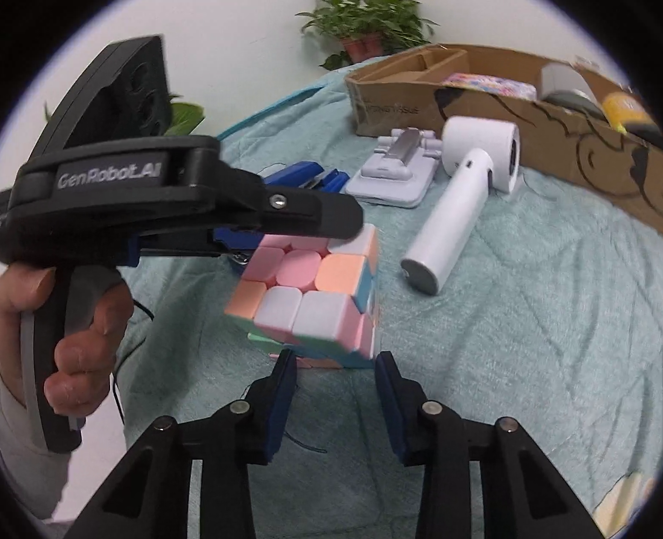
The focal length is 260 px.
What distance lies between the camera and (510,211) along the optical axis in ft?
0.513

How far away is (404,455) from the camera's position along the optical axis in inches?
2.40

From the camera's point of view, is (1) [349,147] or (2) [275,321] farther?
(1) [349,147]

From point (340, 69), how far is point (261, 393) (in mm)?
739

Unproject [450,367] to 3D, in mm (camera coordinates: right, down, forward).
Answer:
(57, 47, 111)

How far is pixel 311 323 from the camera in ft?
0.312

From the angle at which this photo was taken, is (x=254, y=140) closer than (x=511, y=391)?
No

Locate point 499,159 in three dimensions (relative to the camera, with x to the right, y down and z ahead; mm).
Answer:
(118, -80, 146)

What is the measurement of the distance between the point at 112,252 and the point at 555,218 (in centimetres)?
26.3

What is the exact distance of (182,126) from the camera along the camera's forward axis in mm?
282

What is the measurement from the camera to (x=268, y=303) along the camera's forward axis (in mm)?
106

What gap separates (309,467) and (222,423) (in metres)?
0.064

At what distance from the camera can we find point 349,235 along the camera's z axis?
0.364 feet

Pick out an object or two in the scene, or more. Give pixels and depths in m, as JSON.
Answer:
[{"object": "cube", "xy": [307, 299], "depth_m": 0.101}]

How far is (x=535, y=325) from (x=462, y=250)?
66mm

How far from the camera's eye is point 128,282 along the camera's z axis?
0.275 meters

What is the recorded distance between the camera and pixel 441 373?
111mm

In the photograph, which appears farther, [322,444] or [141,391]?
[141,391]
